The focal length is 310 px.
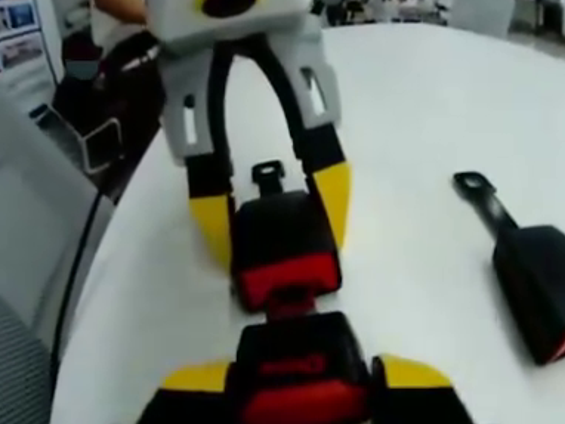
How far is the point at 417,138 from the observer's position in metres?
0.274

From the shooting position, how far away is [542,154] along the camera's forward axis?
22.3 cm

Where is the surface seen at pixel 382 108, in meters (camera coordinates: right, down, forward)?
(0.118, -0.125, 0.347)

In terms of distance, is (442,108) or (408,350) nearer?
(408,350)

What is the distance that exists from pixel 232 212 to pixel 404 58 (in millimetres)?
596

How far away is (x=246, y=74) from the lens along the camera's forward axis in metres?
0.625

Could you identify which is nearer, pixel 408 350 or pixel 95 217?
pixel 408 350

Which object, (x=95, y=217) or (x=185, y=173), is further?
(x=185, y=173)

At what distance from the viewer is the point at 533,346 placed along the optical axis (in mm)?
96

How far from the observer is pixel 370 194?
21.7cm

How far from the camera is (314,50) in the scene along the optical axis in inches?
6.00

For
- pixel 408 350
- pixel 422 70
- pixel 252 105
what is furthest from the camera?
pixel 422 70

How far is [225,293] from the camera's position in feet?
0.553

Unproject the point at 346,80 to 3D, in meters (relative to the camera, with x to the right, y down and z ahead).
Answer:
(0.103, -0.215, 0.469)

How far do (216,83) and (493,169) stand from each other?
22.2 centimetres

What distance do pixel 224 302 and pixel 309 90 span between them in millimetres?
123

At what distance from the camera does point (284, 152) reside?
0.948 feet

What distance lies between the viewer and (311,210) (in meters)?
0.168

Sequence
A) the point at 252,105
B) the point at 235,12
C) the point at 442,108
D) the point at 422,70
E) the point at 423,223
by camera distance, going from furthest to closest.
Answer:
the point at 422,70, the point at 252,105, the point at 442,108, the point at 423,223, the point at 235,12

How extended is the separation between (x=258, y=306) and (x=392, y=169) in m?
0.159

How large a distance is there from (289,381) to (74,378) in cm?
13.4

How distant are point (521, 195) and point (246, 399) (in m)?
0.227

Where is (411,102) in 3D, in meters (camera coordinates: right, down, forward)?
(0.162, -0.140, 0.354)
